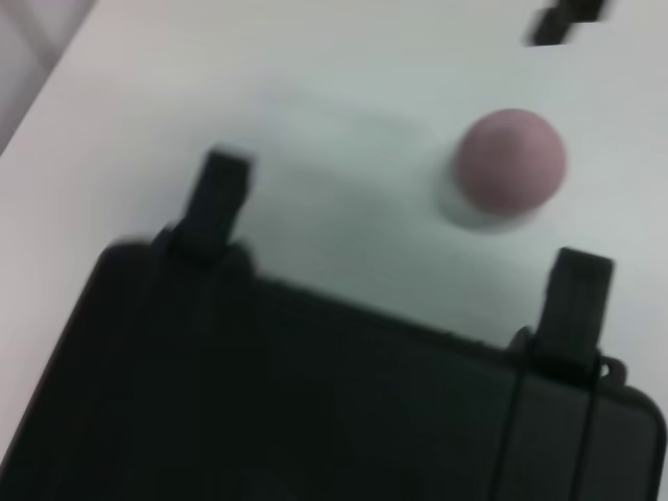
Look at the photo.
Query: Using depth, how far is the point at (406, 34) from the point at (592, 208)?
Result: 17.3 centimeters
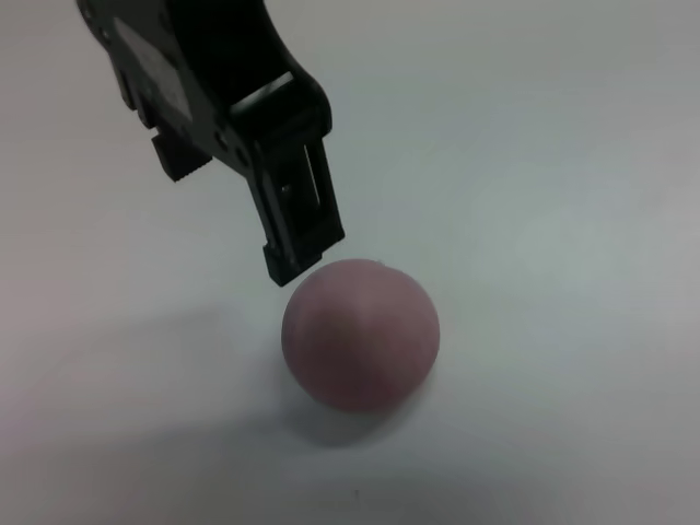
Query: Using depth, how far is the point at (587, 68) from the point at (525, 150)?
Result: 5.3 centimeters
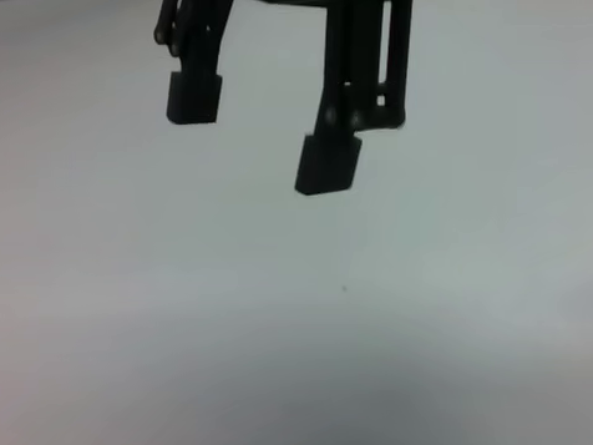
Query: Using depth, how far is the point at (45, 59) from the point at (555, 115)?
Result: 37.0 centimeters
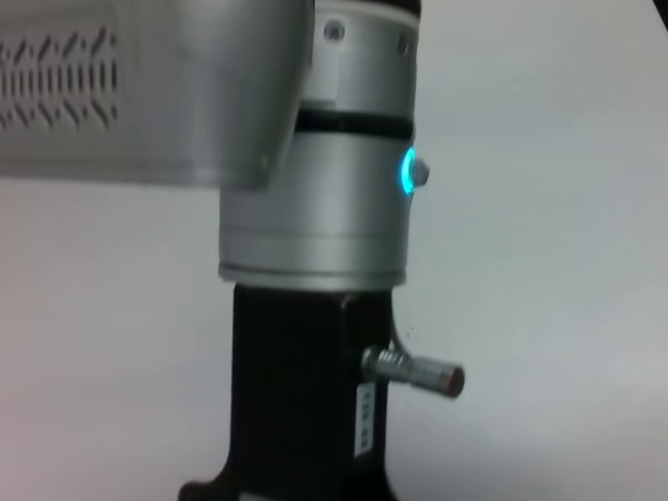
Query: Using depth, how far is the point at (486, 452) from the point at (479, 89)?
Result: 26.3 centimeters
